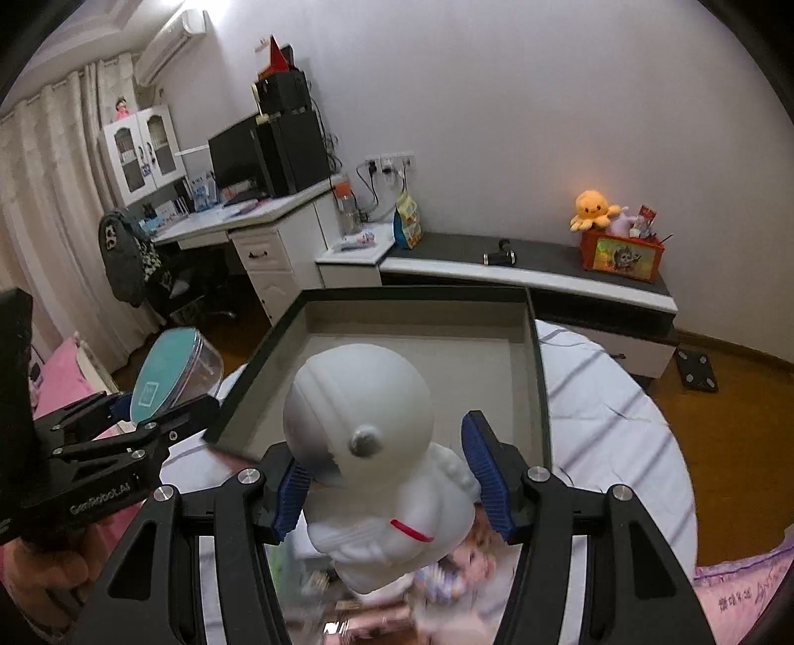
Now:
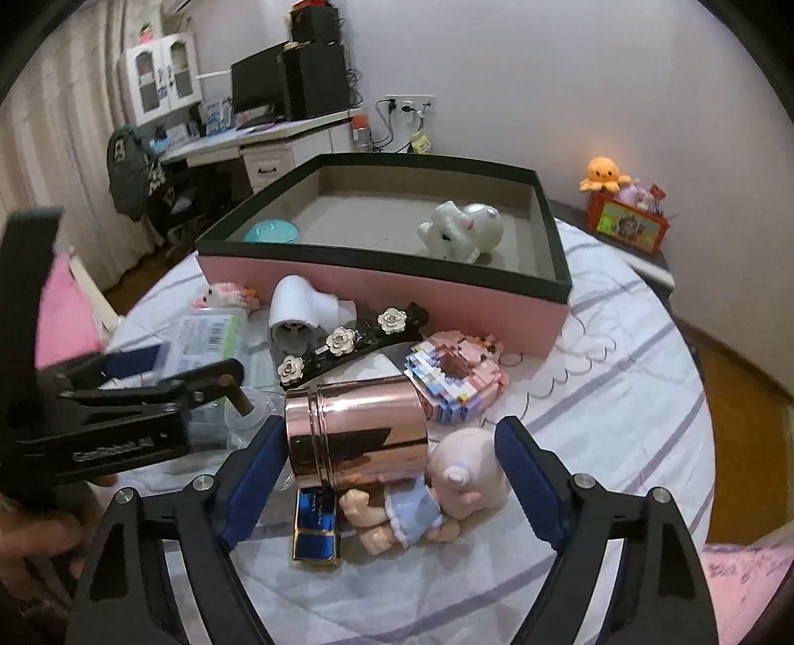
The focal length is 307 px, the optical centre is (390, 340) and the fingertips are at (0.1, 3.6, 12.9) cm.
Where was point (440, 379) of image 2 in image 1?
[437, 581]
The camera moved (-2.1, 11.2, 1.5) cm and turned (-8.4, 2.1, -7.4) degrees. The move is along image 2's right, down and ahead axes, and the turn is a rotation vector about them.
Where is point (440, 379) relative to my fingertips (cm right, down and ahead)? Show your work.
Match in image 1: (437, 581)
Lens distortion: too large to triangulate
Depth ≈ 15.8 cm
Right of the camera = (x - centre x) · depth / focal length = (440 - 390) · 15.8 / 307 = 2.6 cm
Down from the camera = (y - centre y) · depth / focal length = (379 - 340) · 15.8 / 307 = 2.0 cm
From the fingertips = (right, down, depth) - fingertips = (2.6, 2.0, 15.8) - (0.1, 3.6, 12.9) = (2.5, -1.6, 2.9) cm
Between the fingers? no
